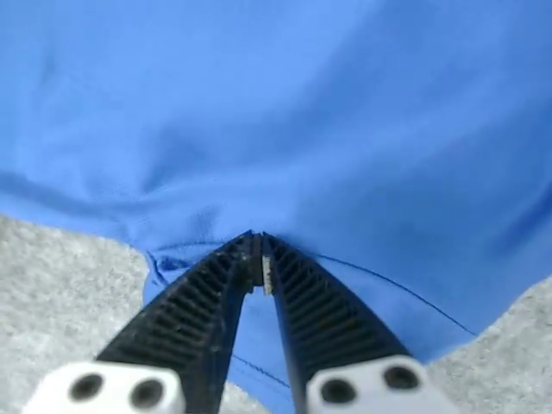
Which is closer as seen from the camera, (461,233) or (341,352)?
(341,352)

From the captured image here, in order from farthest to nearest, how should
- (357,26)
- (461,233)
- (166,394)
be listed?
1. (461,233)
2. (357,26)
3. (166,394)

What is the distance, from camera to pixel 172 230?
0.509ft

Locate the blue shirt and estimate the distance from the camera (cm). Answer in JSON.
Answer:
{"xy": [284, 120], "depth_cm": 13.7}

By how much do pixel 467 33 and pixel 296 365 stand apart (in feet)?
0.358

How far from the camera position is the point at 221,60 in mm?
130

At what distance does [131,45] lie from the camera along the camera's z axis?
5.10 inches

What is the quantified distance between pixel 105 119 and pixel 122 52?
0.025 m

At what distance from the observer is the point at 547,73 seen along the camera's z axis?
0.405ft

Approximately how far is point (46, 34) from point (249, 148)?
0.252 feet

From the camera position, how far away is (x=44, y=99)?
5.46 inches

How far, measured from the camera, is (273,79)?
0.132 metres

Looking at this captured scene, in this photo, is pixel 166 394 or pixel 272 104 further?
pixel 272 104

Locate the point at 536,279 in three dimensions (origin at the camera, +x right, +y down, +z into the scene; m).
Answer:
(0.101, 0.030, 0.149)

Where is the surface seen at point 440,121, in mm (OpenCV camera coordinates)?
(57, -27, 132)

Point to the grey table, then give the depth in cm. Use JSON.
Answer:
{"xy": [52, 268], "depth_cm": 17.2}

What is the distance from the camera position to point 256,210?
150 mm

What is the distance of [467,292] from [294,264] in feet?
0.271

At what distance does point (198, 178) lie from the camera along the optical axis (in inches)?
5.83
